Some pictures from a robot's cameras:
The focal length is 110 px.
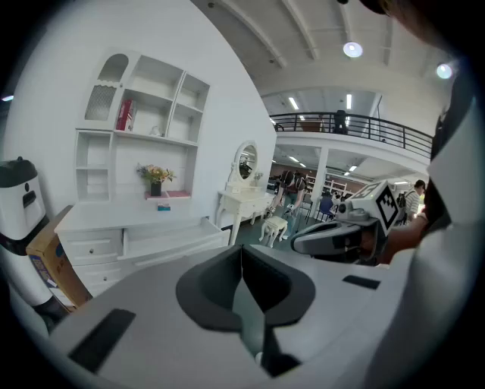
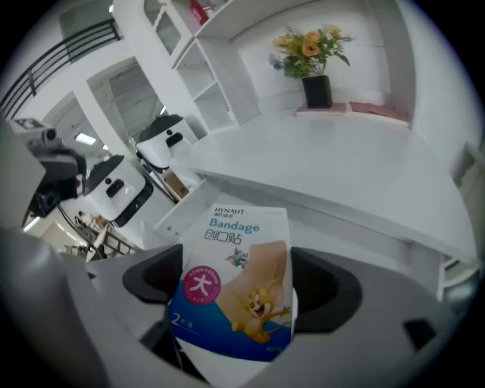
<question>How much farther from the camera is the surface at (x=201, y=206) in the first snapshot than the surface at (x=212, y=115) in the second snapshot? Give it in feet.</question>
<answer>0.9</answer>
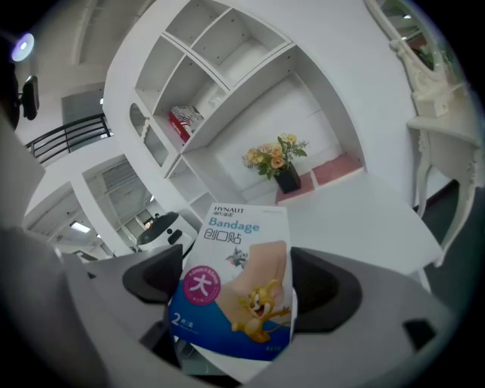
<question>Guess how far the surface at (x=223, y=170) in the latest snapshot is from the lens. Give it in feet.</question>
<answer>2.6</answer>
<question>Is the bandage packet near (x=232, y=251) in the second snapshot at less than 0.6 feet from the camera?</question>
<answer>yes</answer>
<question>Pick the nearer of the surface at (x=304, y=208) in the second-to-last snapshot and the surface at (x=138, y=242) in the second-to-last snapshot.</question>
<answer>surface at (x=304, y=208) in the second-to-last snapshot</answer>
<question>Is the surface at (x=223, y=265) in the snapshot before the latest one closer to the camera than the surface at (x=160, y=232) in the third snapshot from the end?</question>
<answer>yes</answer>
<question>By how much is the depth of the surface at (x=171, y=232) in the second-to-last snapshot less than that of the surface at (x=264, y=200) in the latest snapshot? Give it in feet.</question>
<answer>1.2</answer>
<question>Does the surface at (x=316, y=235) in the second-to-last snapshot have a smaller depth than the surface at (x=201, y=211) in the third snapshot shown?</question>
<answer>yes</answer>
